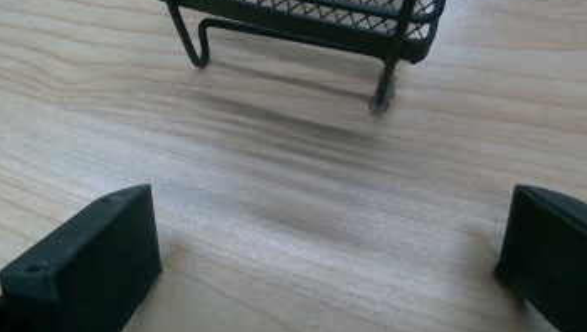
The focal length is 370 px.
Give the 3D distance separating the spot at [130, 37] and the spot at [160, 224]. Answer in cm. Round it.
8 centimetres
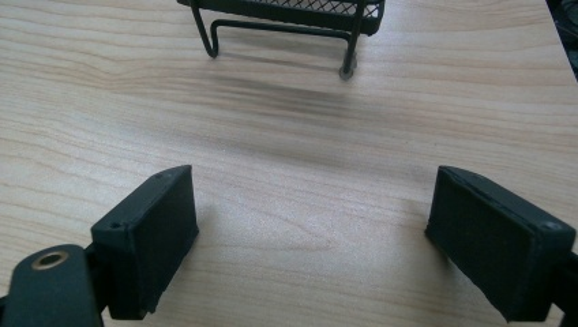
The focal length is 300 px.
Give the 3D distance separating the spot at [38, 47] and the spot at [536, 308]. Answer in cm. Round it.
21 centimetres
